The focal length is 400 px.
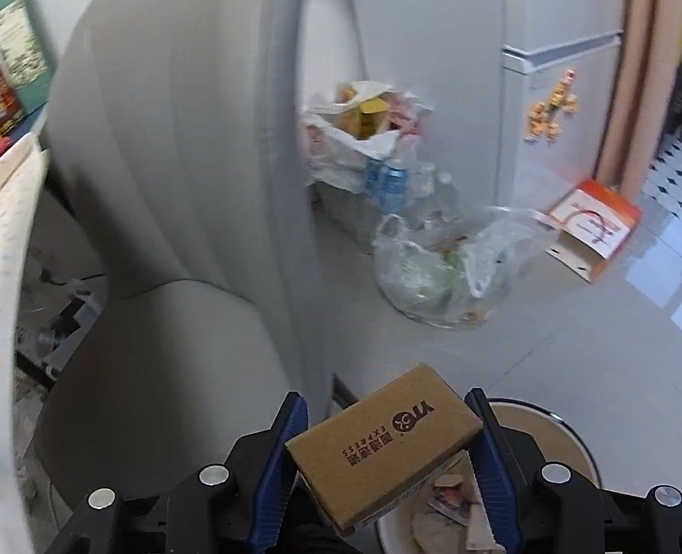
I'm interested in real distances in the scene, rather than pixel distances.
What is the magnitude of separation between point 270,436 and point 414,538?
0.558m

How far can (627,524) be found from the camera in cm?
5.3

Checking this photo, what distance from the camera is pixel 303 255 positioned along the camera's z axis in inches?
11.33

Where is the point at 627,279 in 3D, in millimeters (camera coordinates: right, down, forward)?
(785, -5, 887)

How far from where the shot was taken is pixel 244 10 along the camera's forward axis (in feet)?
0.687

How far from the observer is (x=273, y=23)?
0.205m

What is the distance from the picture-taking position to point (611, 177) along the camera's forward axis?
0.976 metres

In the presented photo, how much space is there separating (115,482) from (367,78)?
3.611 ft

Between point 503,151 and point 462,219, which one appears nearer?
point 503,151

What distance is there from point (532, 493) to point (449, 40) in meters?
0.845

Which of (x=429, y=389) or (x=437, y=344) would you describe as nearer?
(x=429, y=389)

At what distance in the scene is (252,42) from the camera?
20.5 cm

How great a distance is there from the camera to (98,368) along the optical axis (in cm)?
50.8

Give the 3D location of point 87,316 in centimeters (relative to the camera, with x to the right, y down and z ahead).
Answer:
(-67.1, 9.0, 88.1)

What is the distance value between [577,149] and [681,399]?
694 mm

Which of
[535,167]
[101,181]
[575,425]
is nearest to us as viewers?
[101,181]

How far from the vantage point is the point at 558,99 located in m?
0.675

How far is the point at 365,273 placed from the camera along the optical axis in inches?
42.25

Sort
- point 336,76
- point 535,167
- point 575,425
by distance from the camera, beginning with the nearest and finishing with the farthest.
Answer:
point 575,425 < point 535,167 < point 336,76

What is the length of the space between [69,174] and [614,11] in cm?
113.2

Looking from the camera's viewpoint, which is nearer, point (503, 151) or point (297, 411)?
point (297, 411)

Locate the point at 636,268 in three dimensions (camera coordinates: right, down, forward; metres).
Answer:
(0.836, -0.037, 0.901)

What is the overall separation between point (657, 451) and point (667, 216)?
825mm
